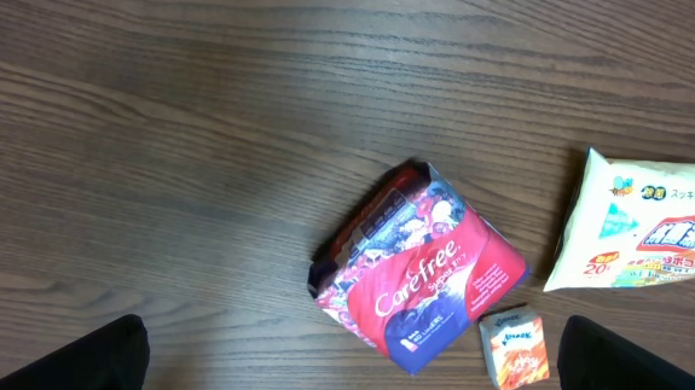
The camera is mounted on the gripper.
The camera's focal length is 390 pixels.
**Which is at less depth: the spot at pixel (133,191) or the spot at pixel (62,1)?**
the spot at pixel (62,1)

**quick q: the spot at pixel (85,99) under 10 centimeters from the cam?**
no

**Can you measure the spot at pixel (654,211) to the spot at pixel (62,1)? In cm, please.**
~46.1 centimeters

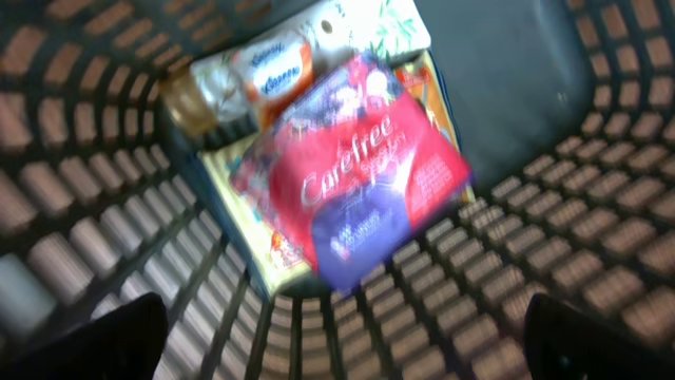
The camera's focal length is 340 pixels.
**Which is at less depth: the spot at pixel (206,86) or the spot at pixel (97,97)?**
the spot at pixel (97,97)

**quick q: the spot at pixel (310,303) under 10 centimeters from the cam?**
no

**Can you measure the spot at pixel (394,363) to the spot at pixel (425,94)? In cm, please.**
~20.5 centimeters

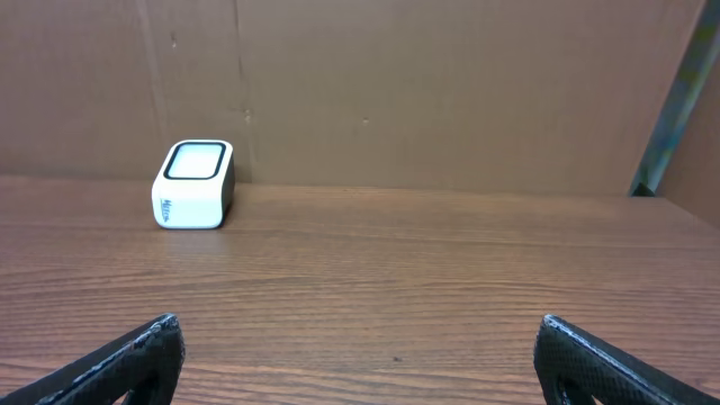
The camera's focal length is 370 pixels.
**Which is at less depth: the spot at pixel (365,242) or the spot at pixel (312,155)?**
the spot at pixel (365,242)

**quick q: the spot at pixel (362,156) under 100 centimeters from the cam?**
yes

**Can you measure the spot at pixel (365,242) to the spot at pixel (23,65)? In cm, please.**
~59.9 centimeters

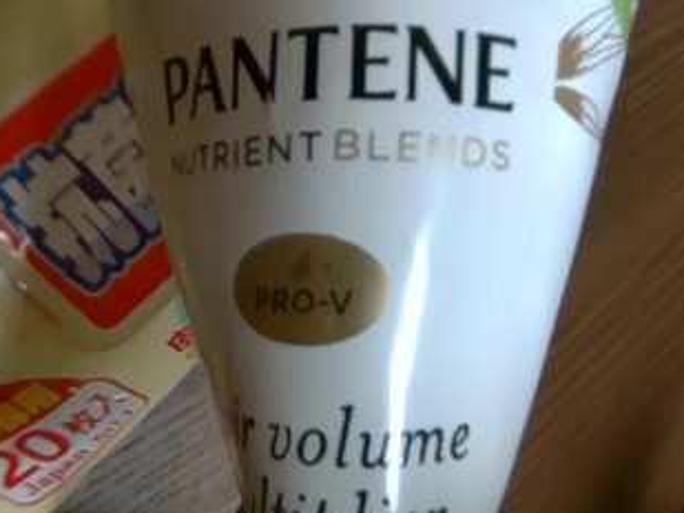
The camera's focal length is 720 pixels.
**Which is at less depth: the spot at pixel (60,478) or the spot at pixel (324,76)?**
the spot at pixel (324,76)

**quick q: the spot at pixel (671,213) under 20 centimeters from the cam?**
no

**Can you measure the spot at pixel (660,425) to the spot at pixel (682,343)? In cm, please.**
~4.6 centimeters

